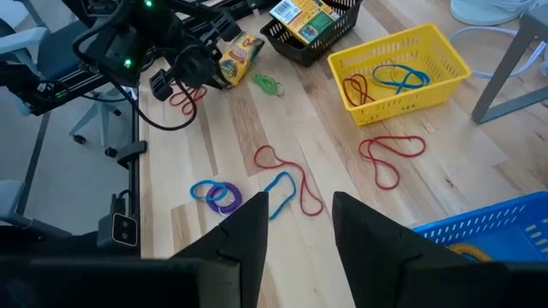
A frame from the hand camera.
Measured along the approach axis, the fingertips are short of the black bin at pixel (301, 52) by 38.7 cm.
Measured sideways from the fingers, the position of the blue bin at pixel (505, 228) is 23.0 cm right.
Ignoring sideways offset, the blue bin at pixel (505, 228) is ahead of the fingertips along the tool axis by 14.7 cm.
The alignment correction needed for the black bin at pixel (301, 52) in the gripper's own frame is 3.3 cm right and 5.4 cm up.
